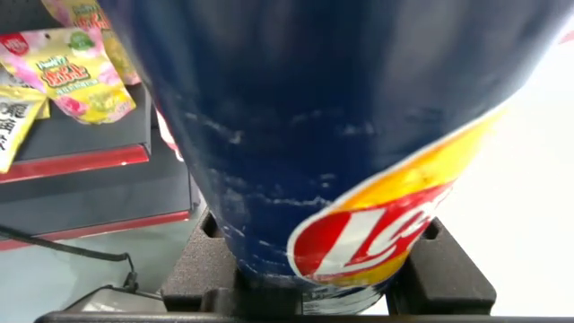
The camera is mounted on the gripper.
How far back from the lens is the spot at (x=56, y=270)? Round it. Looking through the camera, the spot at (x=56, y=270) is about 0.97 m away.
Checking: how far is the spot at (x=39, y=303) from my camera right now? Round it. The photo places the spot at (x=39, y=303) at a depth of 0.95 m.
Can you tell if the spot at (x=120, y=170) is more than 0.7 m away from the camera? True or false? True
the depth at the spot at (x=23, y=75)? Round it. The spot at (x=23, y=75) is at a depth of 0.53 m.
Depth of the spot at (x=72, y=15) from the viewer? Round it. From the look of it, the spot at (x=72, y=15) is 0.58 m from the camera.
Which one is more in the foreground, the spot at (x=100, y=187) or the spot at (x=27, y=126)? In this photo, of the spot at (x=100, y=187) and the spot at (x=27, y=126), the one closer to the camera is the spot at (x=27, y=126).
